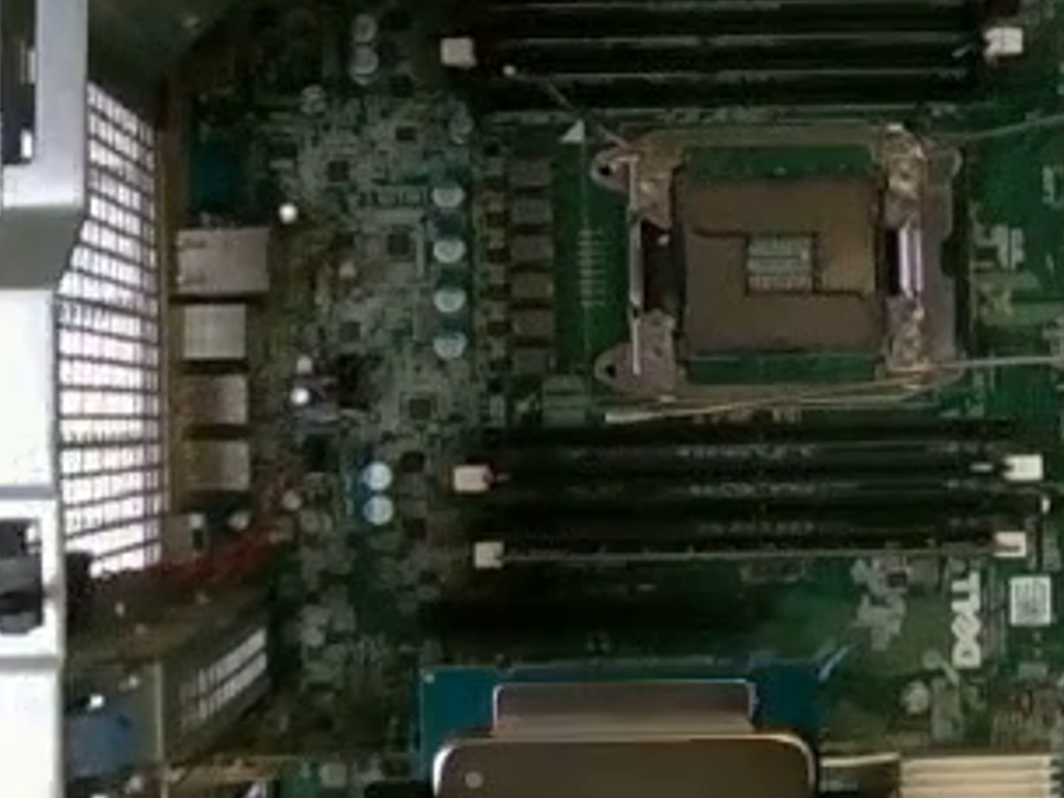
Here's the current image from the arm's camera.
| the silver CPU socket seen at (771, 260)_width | 3.4 inches. |
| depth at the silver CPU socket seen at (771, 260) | 15.1 inches. |
